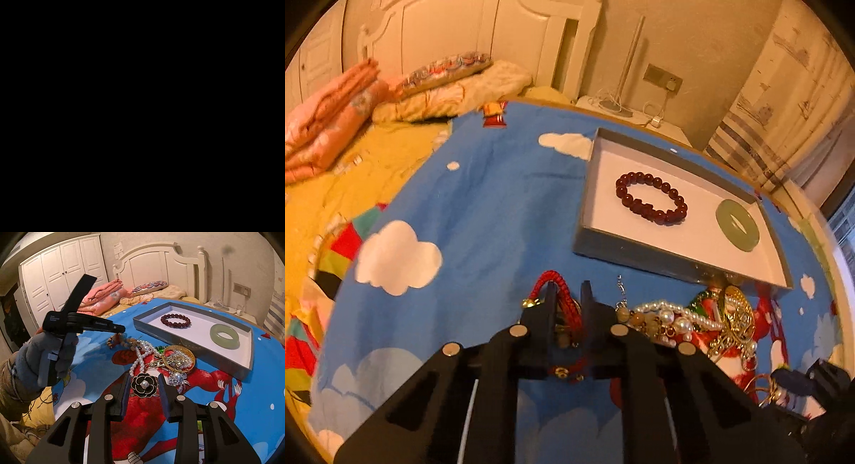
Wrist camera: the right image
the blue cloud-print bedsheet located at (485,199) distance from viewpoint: 18.0 cm
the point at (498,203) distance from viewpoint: 18.2 cm
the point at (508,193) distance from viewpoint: 19.1 cm
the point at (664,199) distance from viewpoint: 23.3 cm
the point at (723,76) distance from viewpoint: 62.6 cm
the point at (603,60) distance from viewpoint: 73.3 cm
